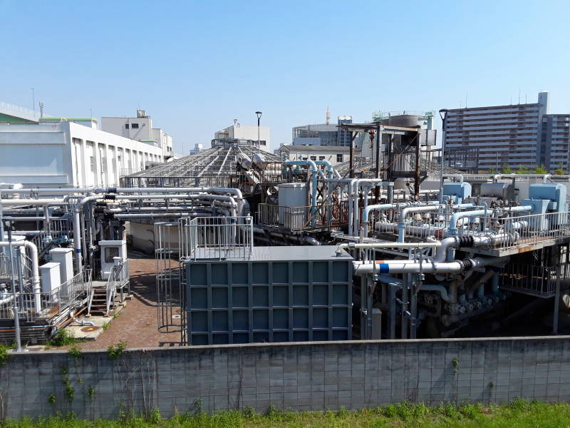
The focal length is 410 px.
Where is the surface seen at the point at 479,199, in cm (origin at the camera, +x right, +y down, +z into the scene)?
(907, -68, 1936)

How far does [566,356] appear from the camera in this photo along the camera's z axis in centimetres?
907

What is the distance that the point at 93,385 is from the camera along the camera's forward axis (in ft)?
27.8

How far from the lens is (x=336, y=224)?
17688mm

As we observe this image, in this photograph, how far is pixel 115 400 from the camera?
28.0 ft

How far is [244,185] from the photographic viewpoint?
22.9 metres

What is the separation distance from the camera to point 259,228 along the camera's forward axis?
62.6 ft

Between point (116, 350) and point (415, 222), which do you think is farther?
point (415, 222)

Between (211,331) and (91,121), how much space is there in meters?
60.6

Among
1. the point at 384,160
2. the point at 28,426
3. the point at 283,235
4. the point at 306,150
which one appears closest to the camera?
the point at 28,426

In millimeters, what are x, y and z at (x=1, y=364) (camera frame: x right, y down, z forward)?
(-5679, 3000, 8289)

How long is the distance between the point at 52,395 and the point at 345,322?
256 inches

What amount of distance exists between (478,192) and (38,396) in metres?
28.0

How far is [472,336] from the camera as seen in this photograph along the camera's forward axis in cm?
1443

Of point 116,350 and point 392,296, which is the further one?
point 392,296

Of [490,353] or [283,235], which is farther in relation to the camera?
[283,235]

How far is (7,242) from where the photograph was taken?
12242 mm

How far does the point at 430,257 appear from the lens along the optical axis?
1210 cm

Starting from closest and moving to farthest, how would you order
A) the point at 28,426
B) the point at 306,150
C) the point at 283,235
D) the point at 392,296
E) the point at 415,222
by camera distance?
1. the point at 28,426
2. the point at 392,296
3. the point at 415,222
4. the point at 283,235
5. the point at 306,150

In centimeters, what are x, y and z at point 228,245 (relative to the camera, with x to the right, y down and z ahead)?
(-152, 85, 1115)

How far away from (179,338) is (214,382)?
14.3ft

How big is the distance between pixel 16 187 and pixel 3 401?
16.0 metres

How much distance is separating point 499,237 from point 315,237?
23.2 feet
